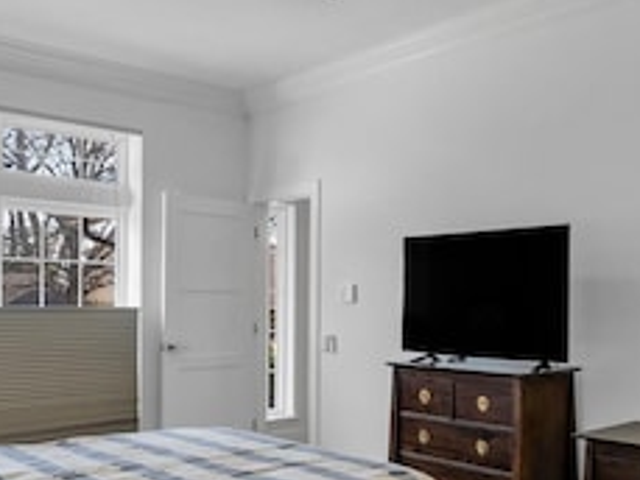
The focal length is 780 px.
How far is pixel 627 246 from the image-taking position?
129 inches

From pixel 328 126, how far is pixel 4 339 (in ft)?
7.31

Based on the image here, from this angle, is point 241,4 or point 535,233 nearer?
point 535,233

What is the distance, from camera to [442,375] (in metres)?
3.52

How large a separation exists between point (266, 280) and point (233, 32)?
1.73m

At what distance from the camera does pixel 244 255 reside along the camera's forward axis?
5319 millimetres

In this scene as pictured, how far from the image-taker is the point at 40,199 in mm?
4936

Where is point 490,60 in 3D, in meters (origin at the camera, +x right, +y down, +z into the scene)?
(0.89, -0.91, 4.00)

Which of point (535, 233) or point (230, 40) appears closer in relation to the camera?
point (535, 233)

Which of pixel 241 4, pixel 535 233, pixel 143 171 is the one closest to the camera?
pixel 535 233

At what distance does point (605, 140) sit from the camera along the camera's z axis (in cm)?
343

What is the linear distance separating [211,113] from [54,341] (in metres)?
1.83

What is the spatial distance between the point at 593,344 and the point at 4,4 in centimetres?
328

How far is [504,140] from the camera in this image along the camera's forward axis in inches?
153

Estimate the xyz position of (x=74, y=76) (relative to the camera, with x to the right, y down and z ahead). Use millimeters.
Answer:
(-1390, -926, 4960)

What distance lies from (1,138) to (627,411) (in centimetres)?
374

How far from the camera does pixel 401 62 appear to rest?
450 centimetres

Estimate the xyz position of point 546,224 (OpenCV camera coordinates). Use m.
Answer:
(1.10, -0.07, 3.63)

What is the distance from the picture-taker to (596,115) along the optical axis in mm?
3482

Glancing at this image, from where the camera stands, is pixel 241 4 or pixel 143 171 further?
pixel 143 171

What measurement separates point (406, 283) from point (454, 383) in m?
0.67

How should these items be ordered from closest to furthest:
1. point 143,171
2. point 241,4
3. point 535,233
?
point 535,233 → point 241,4 → point 143,171

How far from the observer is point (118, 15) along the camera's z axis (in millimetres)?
4304
